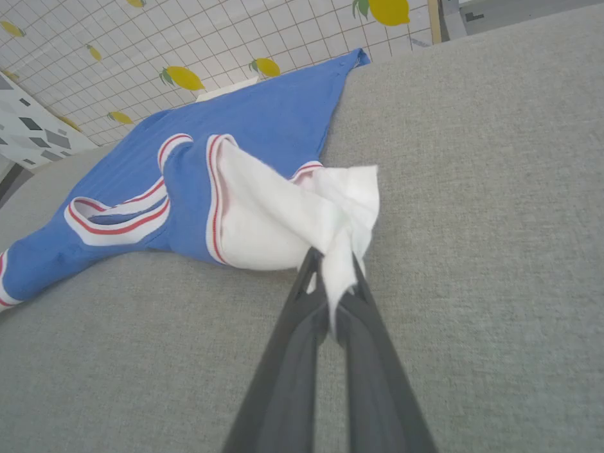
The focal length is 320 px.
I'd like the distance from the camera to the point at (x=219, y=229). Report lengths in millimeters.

about 165 millimeters

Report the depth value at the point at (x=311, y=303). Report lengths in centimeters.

about 7.9 centimeters

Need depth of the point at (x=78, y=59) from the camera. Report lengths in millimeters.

about 928 millimeters

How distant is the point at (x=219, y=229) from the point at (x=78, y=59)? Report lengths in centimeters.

about 108.8 centimeters

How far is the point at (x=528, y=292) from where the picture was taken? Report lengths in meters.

about 0.137 meters

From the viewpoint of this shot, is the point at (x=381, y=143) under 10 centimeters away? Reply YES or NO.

NO

